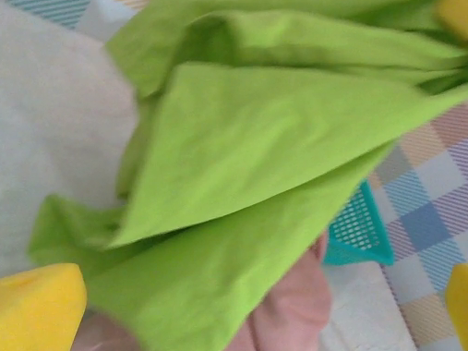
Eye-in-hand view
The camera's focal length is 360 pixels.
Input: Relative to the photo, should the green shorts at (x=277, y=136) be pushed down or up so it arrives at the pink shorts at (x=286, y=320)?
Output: Down.
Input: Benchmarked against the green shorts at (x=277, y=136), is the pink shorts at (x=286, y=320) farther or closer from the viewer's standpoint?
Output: Farther.
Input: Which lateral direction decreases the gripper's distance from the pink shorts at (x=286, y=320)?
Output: Right.
